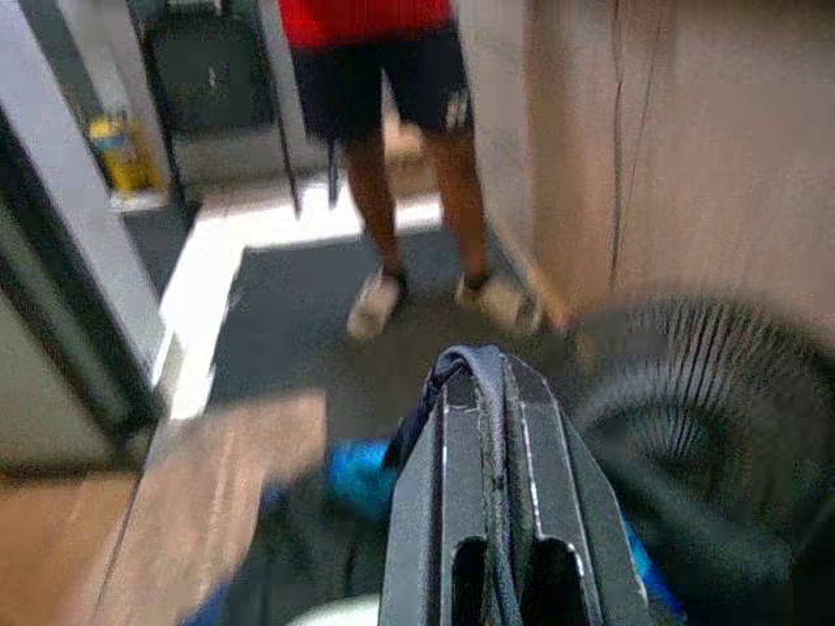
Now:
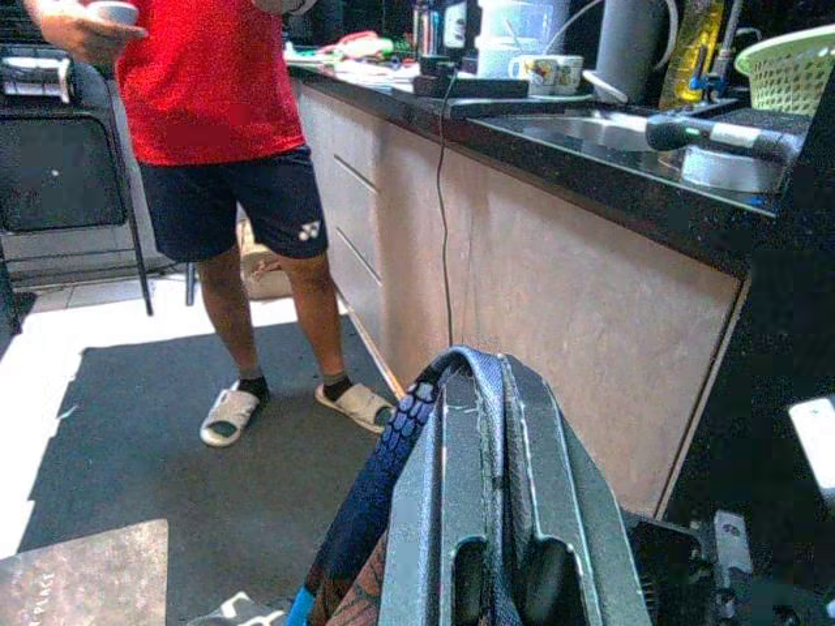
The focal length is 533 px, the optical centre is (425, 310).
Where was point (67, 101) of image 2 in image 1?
[219, 7]
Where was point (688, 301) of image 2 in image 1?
out of view
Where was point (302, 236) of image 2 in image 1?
[448, 118]
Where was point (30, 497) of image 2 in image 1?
[210, 372]
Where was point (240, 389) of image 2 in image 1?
[383, 285]
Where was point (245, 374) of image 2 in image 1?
[389, 267]
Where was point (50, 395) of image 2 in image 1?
[219, 288]
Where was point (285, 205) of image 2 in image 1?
[431, 83]
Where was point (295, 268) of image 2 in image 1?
[441, 149]
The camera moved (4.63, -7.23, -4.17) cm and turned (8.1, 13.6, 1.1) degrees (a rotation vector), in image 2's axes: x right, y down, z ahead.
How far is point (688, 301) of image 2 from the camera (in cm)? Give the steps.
In image 1: out of view, so can't triangulate
Depth ≈ 53.9 cm
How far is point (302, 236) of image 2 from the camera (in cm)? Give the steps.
In image 1: (448, 118)
Lens distortion: small
Without the rotation = (448, 118) rotated by (-8.1, -13.6, -1.1) degrees = (319, 198)
Parallax in y = 198 − 236 = -38 px
Pixels from centre = 198 − 310 = -112 px
Depth = (focal length × move down − pixels from centre × move ahead) ÷ parallax = (533 × (-7.23) − (-112) × (-4.17)) ÷ (-38) = (-3853.59 − 467.04) ÷ (-38) = -4320.63 ÷ (-38) = 113.7 cm
